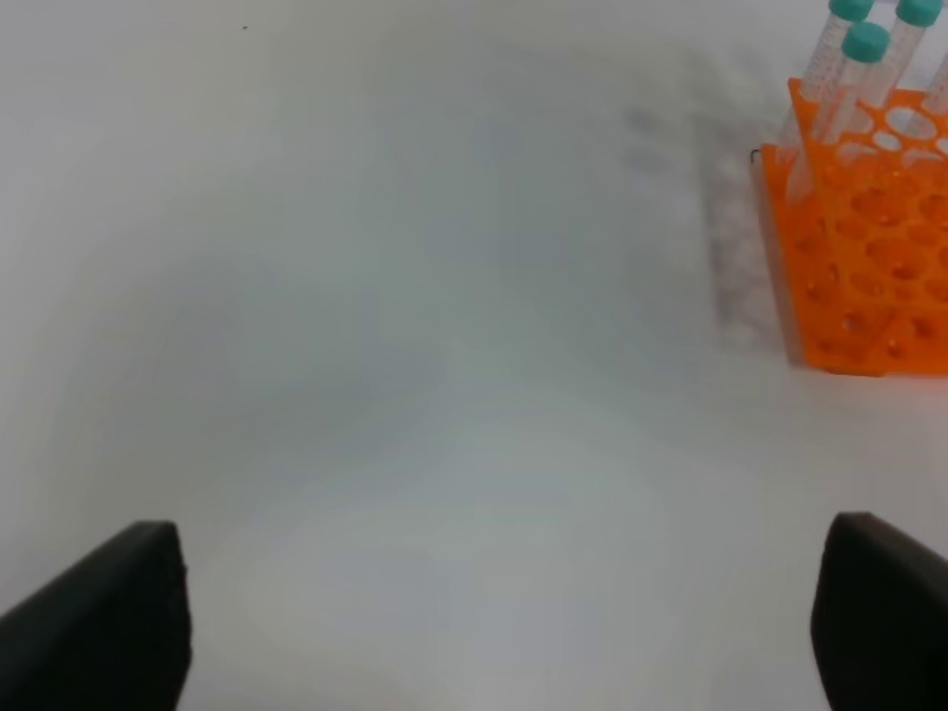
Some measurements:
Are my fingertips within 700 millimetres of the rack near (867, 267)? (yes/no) yes
